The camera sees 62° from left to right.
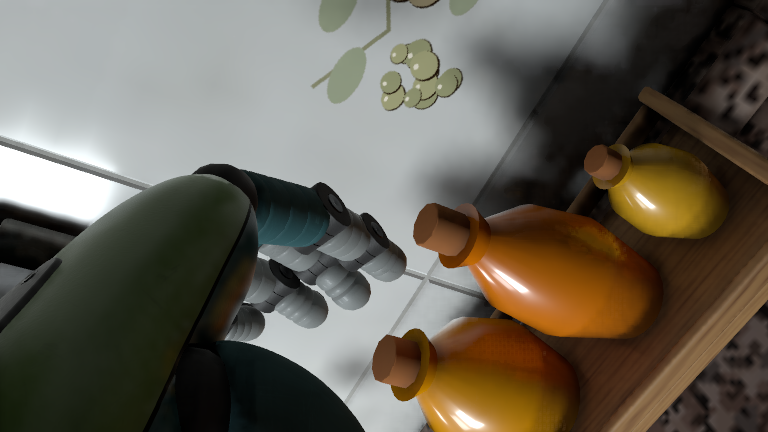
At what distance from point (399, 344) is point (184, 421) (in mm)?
218

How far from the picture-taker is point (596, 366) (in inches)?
12.91

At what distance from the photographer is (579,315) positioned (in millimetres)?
281

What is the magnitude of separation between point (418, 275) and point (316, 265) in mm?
196

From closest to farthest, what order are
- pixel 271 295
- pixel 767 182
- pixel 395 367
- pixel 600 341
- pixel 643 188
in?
pixel 271 295, pixel 767 182, pixel 643 188, pixel 395 367, pixel 600 341

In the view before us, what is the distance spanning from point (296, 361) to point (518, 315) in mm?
182

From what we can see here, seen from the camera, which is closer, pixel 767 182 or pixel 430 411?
pixel 767 182

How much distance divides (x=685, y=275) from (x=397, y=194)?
6.10 inches

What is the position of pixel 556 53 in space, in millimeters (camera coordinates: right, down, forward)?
(93, -87, 342)

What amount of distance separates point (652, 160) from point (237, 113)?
197 mm

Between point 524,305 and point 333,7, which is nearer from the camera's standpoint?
point 524,305

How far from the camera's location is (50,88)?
294 mm

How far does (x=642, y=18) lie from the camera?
1.122 feet

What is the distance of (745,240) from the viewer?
278 mm

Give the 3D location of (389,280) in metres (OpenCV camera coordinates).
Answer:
(0.002, 0.022, 0.217)

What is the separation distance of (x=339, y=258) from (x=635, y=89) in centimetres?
24.4

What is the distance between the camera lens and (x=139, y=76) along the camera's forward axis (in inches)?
11.81

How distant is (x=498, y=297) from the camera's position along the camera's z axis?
283mm

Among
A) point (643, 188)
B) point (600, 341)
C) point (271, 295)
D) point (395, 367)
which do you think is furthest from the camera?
point (600, 341)

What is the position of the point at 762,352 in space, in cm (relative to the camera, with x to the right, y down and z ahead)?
(19.2, 6.9, 32.3)

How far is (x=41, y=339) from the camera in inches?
3.33

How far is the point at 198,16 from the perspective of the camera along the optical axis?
0.958 feet
